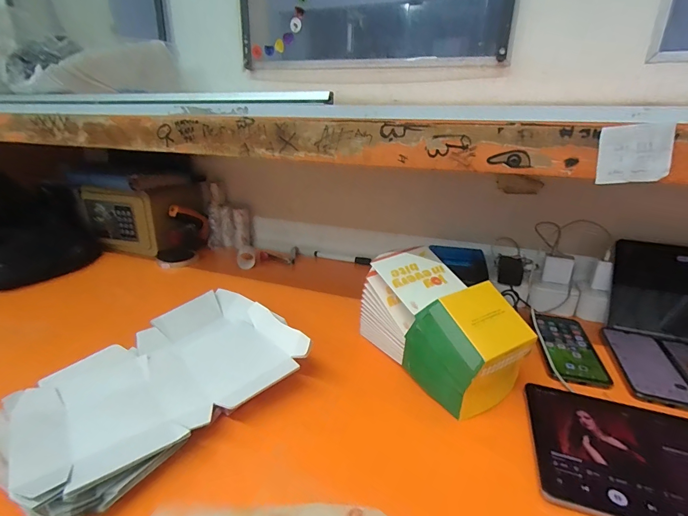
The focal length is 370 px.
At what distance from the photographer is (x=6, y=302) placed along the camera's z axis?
2.515ft

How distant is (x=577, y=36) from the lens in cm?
61.4

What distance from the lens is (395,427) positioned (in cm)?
44.6

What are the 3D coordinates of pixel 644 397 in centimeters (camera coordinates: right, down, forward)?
(39.2, 18.2, 47.9)

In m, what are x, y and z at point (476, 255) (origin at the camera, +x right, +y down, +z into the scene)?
(0.265, -0.004, 0.733)

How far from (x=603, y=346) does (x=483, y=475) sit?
32.9 cm

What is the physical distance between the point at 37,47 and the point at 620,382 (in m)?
1.044

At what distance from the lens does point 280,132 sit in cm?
48.3

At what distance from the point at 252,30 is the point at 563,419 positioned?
902 millimetres

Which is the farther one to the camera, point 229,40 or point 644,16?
point 229,40

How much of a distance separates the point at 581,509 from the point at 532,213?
52.0 cm

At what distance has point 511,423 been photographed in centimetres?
43.2

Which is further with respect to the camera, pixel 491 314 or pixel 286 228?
pixel 286 228

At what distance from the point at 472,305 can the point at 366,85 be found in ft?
1.766

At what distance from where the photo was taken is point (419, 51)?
70.0cm

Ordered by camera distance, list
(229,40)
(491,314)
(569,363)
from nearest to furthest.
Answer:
(491,314), (569,363), (229,40)

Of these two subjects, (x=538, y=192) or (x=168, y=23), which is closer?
(x=538, y=192)

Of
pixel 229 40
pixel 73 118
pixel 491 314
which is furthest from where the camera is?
pixel 229 40

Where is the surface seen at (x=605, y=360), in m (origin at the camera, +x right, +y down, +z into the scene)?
(0.384, 0.151, 0.538)

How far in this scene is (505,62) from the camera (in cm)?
65.8

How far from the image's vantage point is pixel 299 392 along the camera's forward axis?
1.588ft

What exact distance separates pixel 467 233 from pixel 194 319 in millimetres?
604

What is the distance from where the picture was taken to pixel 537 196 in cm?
71.5
